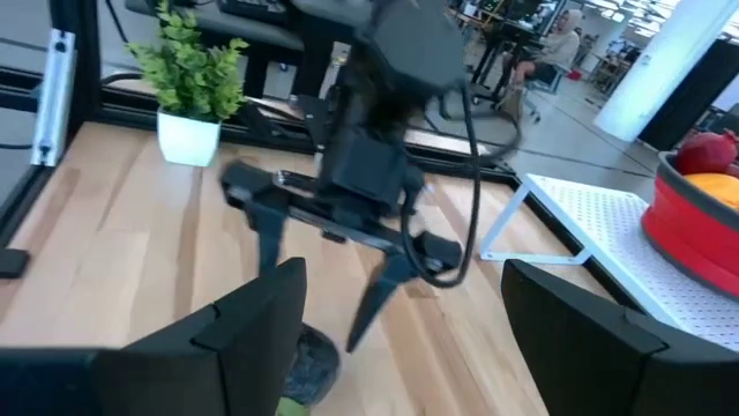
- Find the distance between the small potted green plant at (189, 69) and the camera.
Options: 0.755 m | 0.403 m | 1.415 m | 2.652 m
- 0.403 m
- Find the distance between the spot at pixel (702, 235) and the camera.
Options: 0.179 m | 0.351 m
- 0.351 m
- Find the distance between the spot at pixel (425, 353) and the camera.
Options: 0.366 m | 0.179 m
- 0.366 m
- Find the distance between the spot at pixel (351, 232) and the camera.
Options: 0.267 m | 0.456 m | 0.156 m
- 0.267 m
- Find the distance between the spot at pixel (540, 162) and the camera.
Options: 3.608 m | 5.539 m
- 3.608 m
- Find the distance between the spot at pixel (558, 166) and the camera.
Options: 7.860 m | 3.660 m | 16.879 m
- 3.660 m
